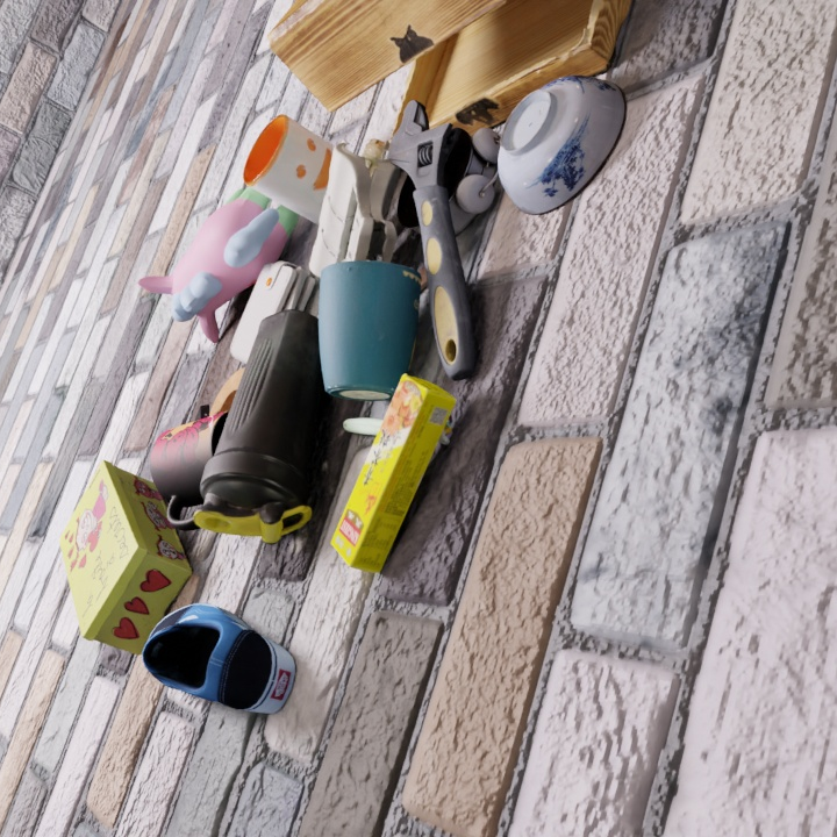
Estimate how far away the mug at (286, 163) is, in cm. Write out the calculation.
Edge pixels: (253, 144), (327, 186)
Actual size across the view ≈ 9.0 cm
Size in pixels = √((327 − 253)² + (186 − 144)²) = 85 px
Focal length ≈ 1070 px
Distance from the camera = focal length × actual size / size in pixels = 1070 × 9.0 / 85 = 113.3 cm
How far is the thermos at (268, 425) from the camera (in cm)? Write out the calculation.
Edge pixels: (296, 310), (247, 534)
Actual size across the view ≈ 21.0 cm
Size in pixels = √((296 − 247)² + (534 − 310)²) = 229 px
Distance from the camera = focal length × actual size / size in pixels = 1070 × 21.0 / 229 = 98.1 cm
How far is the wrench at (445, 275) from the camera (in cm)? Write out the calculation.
Edge pixels: (408, 101), (475, 365)
Actual size across the view ≈ 22.2 cm
Size in pixels = √((475 − 408)² + (365 − 101)²) = 272 px
Distance from the camera = focal length × actual size / size in pixels = 1070 × 22.2 / 272 = 87.3 cm
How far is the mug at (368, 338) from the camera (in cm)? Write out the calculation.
Edge pixels: (368, 260), (368, 400)
Actual size across the view ≈ 11.9 cm
Size in pixels = 400 − 260 = 140 px
Distance from the camera = focal length × actual size / size in pixels = 1070 × 11.9 / 140 = 91.0 cm
